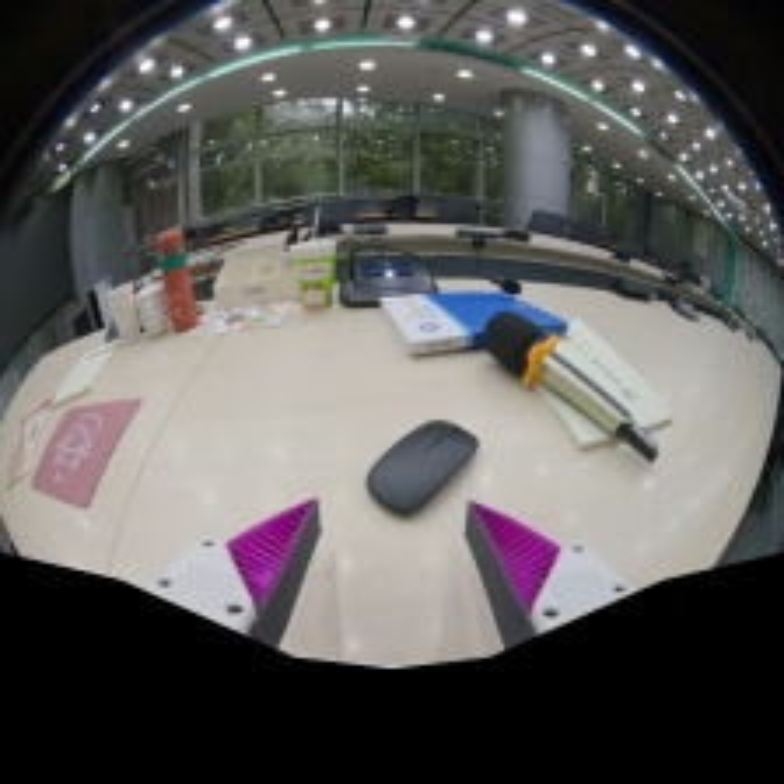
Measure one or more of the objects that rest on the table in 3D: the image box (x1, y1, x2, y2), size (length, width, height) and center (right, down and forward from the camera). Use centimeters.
black computer mouse: [368, 420, 480, 514]; [10.2, 5.2, 2.0]; [2.6, 6.3, 25.7] cm

